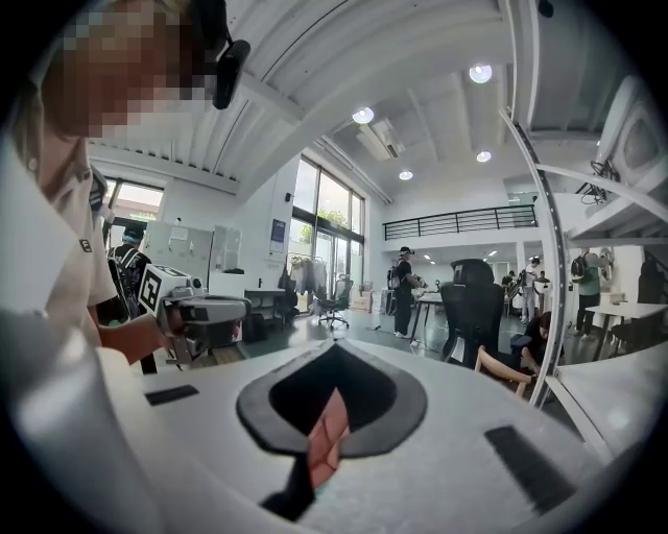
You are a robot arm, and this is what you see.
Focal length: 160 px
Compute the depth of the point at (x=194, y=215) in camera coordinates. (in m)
It's roughly 1.952 m from the lens.
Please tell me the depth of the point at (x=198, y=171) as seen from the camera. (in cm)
I'd say 184.5 cm.
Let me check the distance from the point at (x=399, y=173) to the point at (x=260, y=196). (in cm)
That's roughly 542.5 cm.
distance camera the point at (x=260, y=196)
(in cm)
The depth is 281.8 cm.
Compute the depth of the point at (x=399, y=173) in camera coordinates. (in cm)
563.8 cm from the camera.
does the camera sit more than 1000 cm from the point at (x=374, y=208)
no
